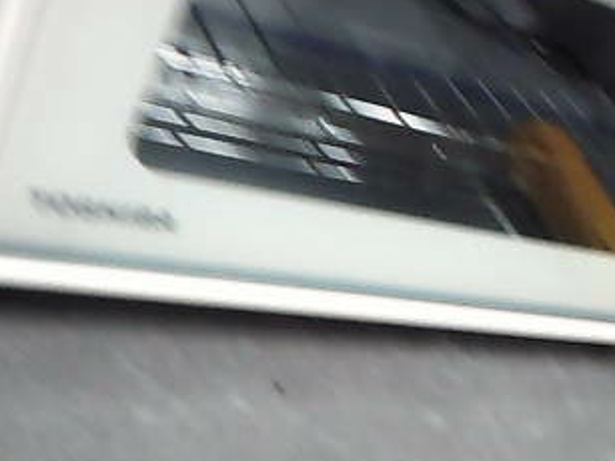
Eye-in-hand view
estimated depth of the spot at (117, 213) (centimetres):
26.5
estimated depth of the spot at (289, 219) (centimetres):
28.8
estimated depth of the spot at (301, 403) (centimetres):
31.4
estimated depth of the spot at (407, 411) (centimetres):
33.4
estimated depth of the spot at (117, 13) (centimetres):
22.7
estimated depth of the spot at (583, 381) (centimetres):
40.9
